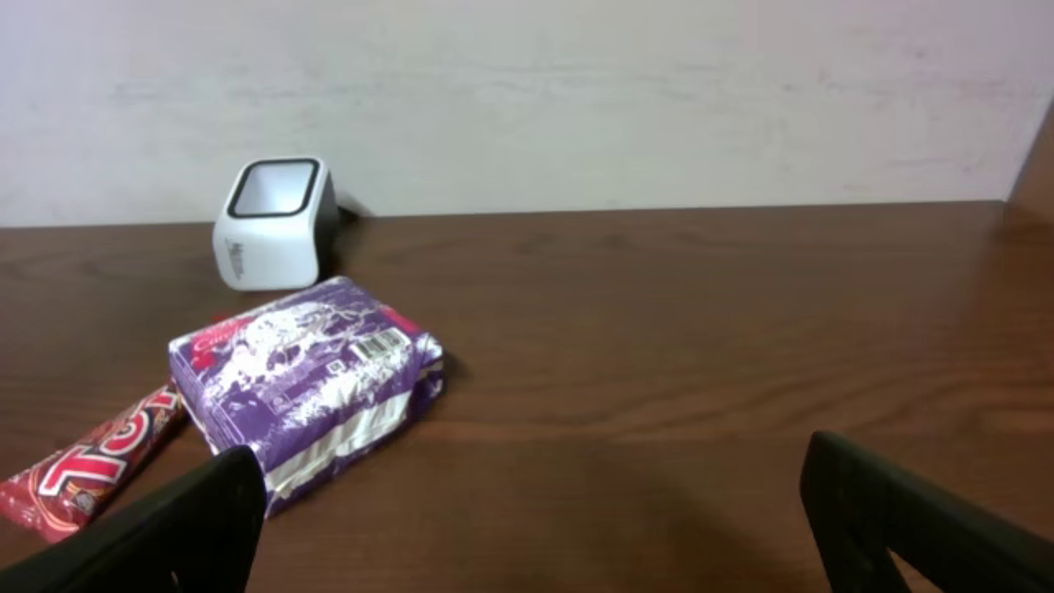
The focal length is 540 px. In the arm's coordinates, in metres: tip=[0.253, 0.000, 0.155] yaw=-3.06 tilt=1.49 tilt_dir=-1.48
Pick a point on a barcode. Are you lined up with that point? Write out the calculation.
Barcode: at (386, 340)
Going straight down, the gripper lands: below the picture
Error right in the picture ~ -0.085 m
Error up in the picture ~ 0.192 m
Picture right, in the arm's axes = (cos(yaw), sin(yaw)) = (cos(-3.06), sin(-3.06)) = (-0.997, -0.082)
Picture up, in the arm's axes = (-sin(yaw), cos(yaw)) = (0.082, -0.997)
Move = error right * picture right + error up * picture up = -0.085 * (-0.997, -0.082) + 0.192 * (0.082, -0.997) = (0.100, -0.184) m
New position = tip + move = (0.253, 0.000) + (0.100, -0.184) = (0.353, -0.184) m
Distance to move = sqrt(0.100**2 + (-0.184)**2) = 0.209 m
Lined up (within 0.02 m)? 0.209 >= 0.02, so no
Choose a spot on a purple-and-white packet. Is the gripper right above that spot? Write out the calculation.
Purple-and-white packet: at (313, 373)
Going straight down, the gripper lands: below the picture
Error right in the picture ~ -0.115 m
Error up in the picture ~ 0.159 m
Picture right, in the arm's axes = (cos(yaw), sin(yaw)) = (cos(-3.06), sin(-3.06)) = (-0.997, -0.082)
Picture up, in the arm's axes = (-sin(yaw), cos(yaw)) = (0.082, -0.997)
Move = error right * picture right + error up * picture up = -0.115 * (-0.997, -0.082) + 0.159 * (0.082, -0.997) = (0.128, -0.149) m
New position = tip + move = (0.253, 0.000) + (0.128, -0.149) = (0.381, -0.149) m
Distance to move = sqrt(0.128**2 + (-0.149)**2) = 0.196 m
Lined up (within 0.02 m)? 0.196 >= 0.02, so no
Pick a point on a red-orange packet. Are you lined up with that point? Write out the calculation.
Red-orange packet: at (56, 494)
Going straight down, the gripper lands: below the picture
Error right in the picture ~ -0.241 m
Error up in the picture ~ 0.115 m
Picture right, in the arm's axes = (cos(yaw), sin(yaw)) = (cos(-3.06), sin(-3.06)) = (-0.997, -0.082)
Picture up, in the arm's axes = (-sin(yaw), cos(yaw)) = (0.082, -0.997)
Move = error right * picture right + error up * picture up = -0.241 * (-0.997, -0.082) + 0.115 * (0.082, -0.997) = (0.250, -0.095) m
New position = tip + move = (0.253, 0.000) + (0.250, -0.095) = (0.503, -0.095) m
Distance to move = sqrt(0.250**2 + (-0.095)**2) = 0.267 m
Lined up (within 0.02 m)? 0.267 >= 0.02, so no
